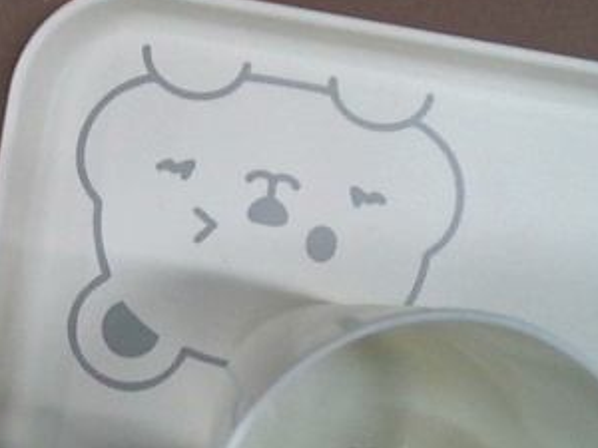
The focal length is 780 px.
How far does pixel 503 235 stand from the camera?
21.7cm

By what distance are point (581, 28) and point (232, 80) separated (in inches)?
3.87

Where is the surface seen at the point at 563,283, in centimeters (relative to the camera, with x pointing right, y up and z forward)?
(6.9, -1.6, 22.1)

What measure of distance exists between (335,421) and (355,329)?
0.043 m

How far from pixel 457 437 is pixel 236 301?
6.6 cm

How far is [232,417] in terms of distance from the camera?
0.181 metres

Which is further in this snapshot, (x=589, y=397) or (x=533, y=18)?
(x=533, y=18)

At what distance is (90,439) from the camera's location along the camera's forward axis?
0.196 m

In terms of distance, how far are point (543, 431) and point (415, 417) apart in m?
0.032

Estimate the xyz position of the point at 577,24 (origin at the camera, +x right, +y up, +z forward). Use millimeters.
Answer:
(75, 55, 224)

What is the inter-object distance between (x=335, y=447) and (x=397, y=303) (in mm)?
41

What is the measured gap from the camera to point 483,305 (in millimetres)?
216

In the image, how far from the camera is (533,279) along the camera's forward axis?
0.718 feet

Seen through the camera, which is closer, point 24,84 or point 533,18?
point 24,84

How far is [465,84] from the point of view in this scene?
0.214 metres

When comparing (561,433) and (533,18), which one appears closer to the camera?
(561,433)

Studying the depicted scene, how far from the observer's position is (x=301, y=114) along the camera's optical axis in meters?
0.205

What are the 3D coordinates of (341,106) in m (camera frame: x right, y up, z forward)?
(0.011, 0.031, 0.207)

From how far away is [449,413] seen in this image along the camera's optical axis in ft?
0.685

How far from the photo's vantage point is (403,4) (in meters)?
0.214

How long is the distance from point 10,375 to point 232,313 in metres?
0.060
